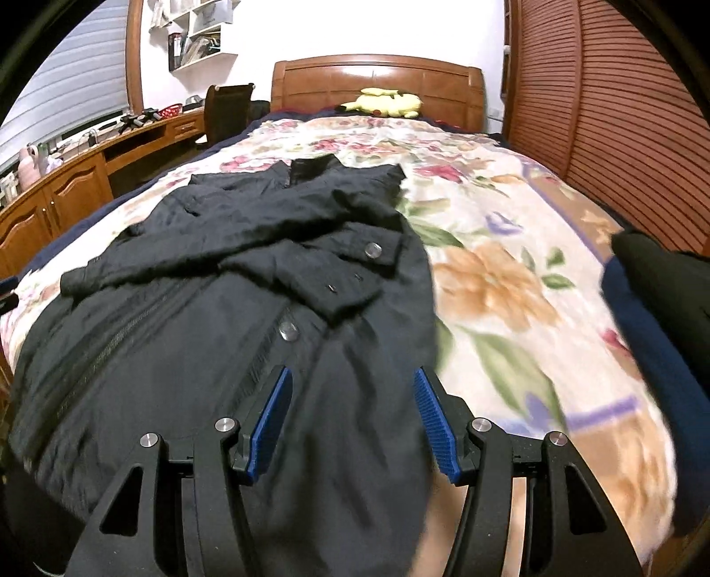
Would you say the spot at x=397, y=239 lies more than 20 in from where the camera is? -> No
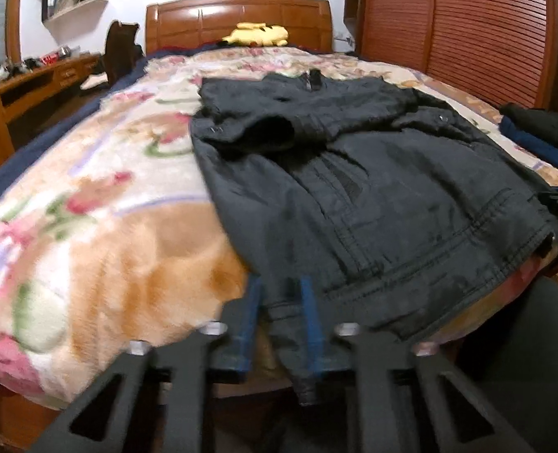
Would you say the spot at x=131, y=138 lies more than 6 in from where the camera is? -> Yes
